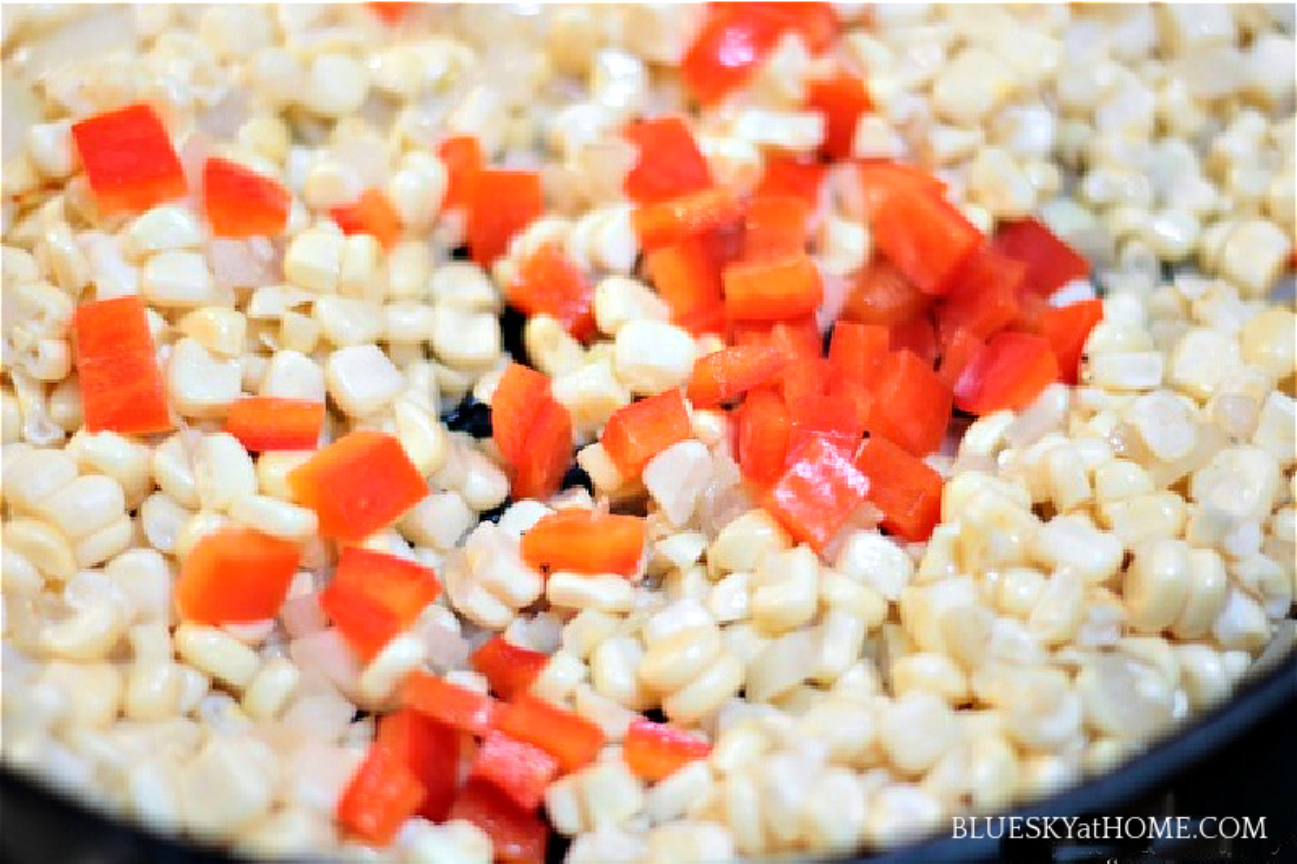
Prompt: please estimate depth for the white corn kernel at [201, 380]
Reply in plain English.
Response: Its depth is about 23.5 cm.

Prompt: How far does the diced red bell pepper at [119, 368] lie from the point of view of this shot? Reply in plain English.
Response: That's 23.2 cm.

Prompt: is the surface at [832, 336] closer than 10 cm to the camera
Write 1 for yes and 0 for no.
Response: 0

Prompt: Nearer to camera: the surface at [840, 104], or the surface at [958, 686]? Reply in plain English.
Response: Should be the surface at [958, 686].

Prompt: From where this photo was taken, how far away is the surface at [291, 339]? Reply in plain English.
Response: It's about 24.3 cm away.

